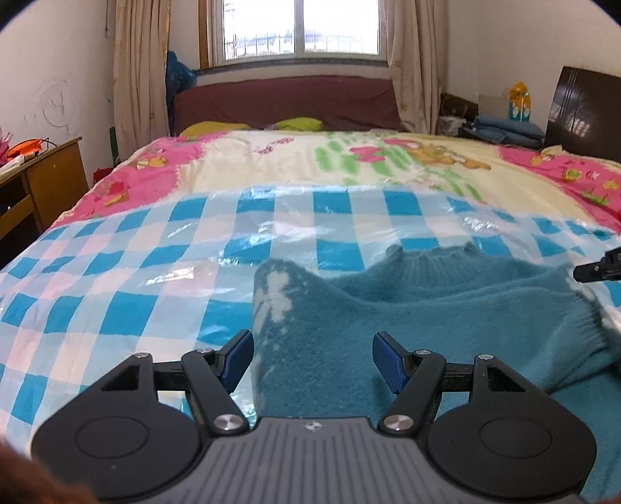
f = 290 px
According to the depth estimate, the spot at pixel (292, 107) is 174.7 cm from the camera.
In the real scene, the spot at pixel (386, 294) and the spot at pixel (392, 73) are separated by 196.6 cm, point to point.
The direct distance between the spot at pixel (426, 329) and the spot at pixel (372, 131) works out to 183.5 cm.
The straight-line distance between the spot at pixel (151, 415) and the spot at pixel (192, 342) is 18.3 cm.
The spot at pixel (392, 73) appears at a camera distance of 160.6 cm.
